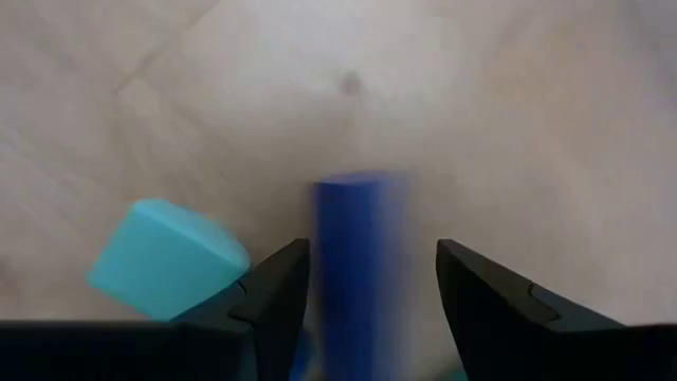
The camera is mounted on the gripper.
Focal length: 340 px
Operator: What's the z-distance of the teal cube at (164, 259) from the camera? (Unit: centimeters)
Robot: Roughly 9.7 cm from the viewpoint.
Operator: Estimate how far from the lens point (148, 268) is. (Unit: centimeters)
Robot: 9.7 cm.
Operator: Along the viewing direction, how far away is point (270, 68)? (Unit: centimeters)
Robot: Point (270, 68) sits about 10.9 cm away.
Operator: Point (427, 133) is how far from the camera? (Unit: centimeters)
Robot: Roughly 11.7 cm from the viewpoint.
